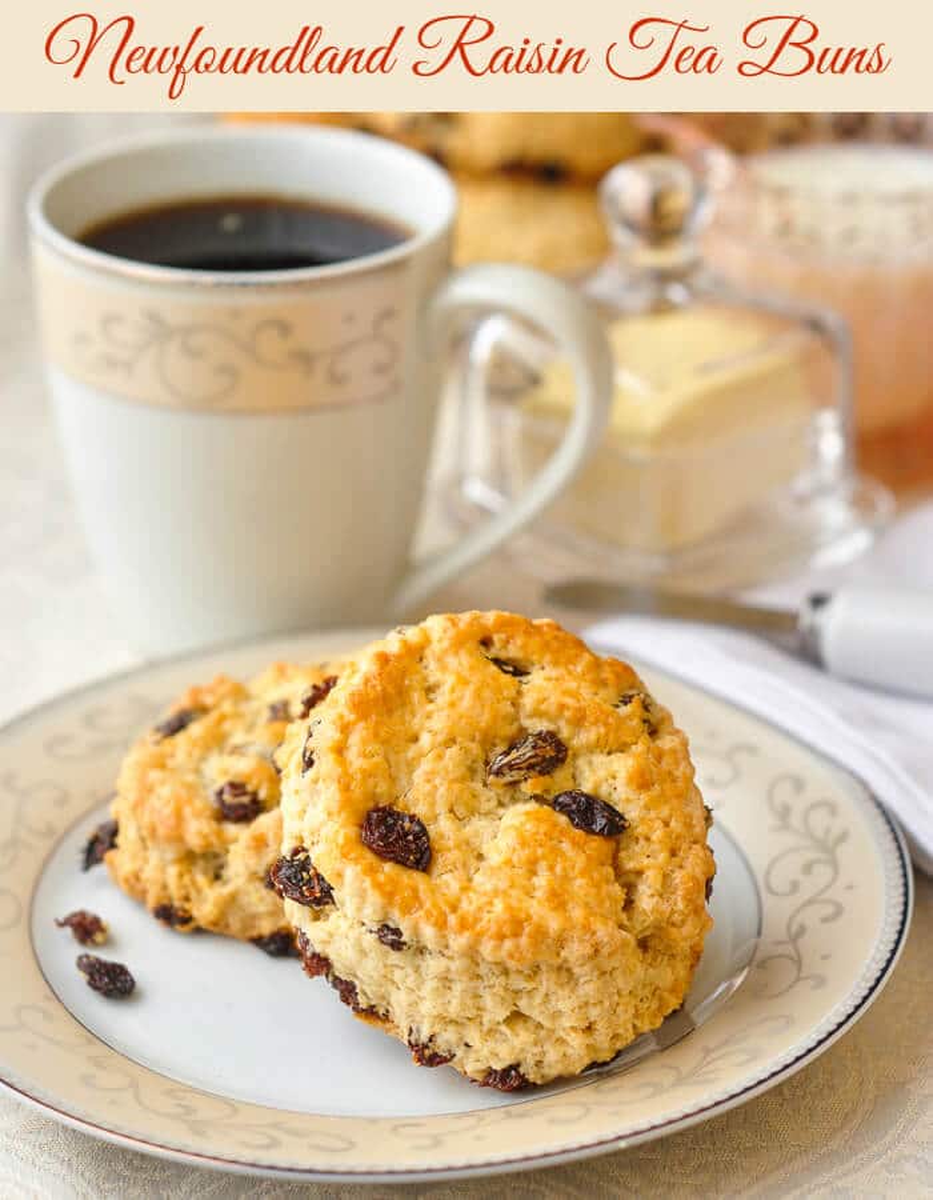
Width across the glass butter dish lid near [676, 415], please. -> 100 mm
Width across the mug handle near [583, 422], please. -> 39 mm
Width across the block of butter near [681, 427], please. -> 68 mm
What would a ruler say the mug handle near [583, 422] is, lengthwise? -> 75 mm
